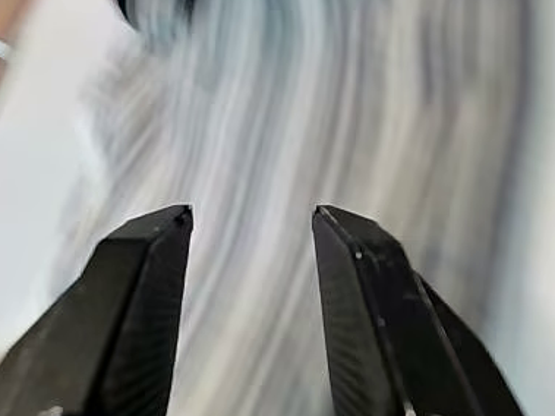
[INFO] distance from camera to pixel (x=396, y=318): 6.2 cm
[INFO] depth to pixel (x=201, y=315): 17.8 cm
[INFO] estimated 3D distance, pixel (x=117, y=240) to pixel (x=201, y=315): 10.9 cm
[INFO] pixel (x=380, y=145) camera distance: 15.1 cm
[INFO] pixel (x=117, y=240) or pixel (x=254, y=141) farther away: pixel (x=254, y=141)
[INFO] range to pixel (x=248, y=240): 17.7 cm
